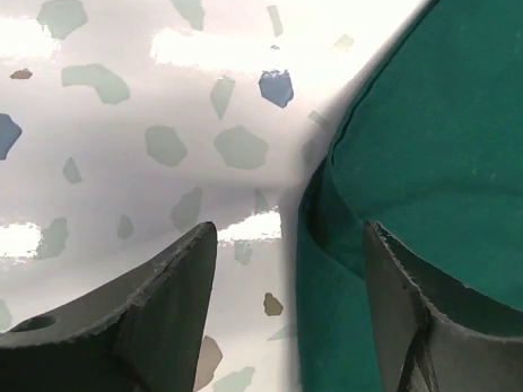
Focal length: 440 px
How much lateral travel brings the tool tip in line with the green cloth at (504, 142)? I need it in centimeters.
9.8 cm right
how much further forward from the gripper tips to the green cloth
I need it in centimeters.
6.0 cm
